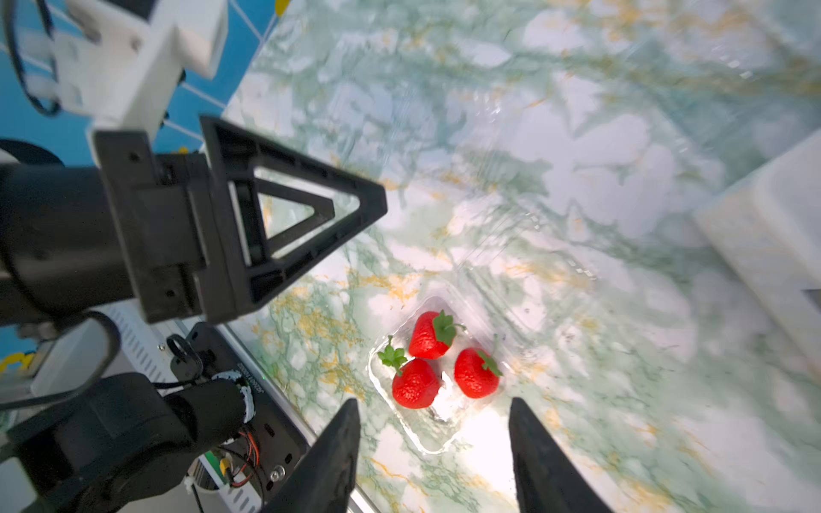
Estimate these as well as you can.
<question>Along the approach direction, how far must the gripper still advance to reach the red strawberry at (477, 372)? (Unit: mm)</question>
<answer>roughly 107 millimetres</answer>
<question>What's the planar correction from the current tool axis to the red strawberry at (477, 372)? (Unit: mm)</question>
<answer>41 millimetres to the right, 101 millimetres down</answer>
